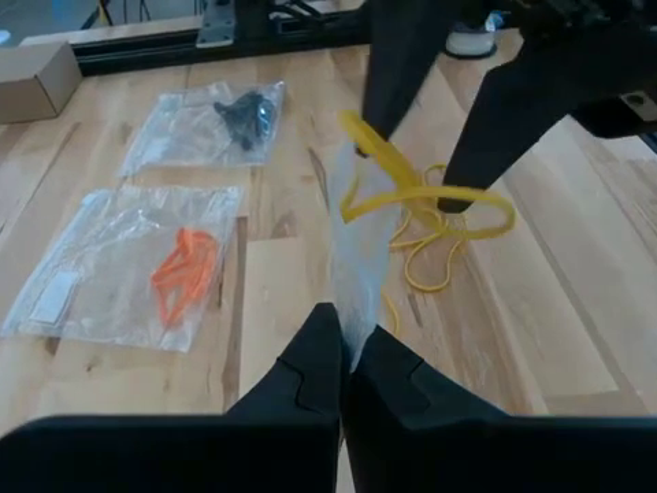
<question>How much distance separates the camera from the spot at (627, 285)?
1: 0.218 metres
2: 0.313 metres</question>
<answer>2</answer>
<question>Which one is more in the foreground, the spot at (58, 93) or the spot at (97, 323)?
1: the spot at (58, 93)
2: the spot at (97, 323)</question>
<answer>2</answer>
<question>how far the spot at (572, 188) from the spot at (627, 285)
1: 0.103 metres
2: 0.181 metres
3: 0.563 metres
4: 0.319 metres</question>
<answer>1</answer>
